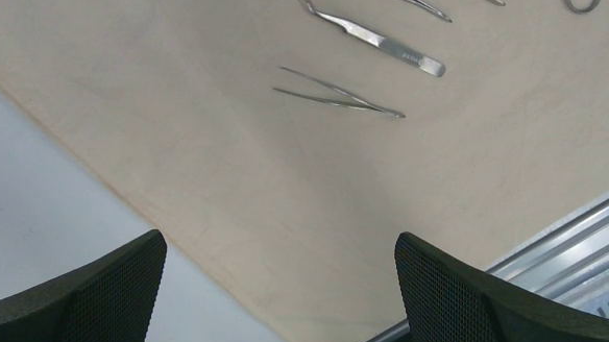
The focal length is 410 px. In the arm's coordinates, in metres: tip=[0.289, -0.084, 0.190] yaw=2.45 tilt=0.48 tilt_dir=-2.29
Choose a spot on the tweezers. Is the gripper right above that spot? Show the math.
Tweezers: pixel (362, 103)
Where the gripper would land: (278, 124)
Error right in the image ≈ 0.064 m
Error up in the image ≈ 0.015 m
Image right, in the arm's axes = (cos(yaw), sin(yaw)) = (cos(2.45), sin(2.45)) = (-0.770, 0.638)
Image up, in the arm's axes = (-sin(yaw), cos(yaw)) = (-0.638, -0.770)
Move = error right × image right + error up × image up = 0.064 × (-0.770, 0.638) + 0.015 × (-0.638, -0.770) = (-0.059, 0.029) m
Target = tip + move = (0.289, -0.084) + (-0.059, 0.029) = (0.230, -0.055) m
Distance to move = √((-0.059)² + 0.029²) = 0.066 m
Lined up (within 0.02 m)? 0.066 ≥ 0.02, so no
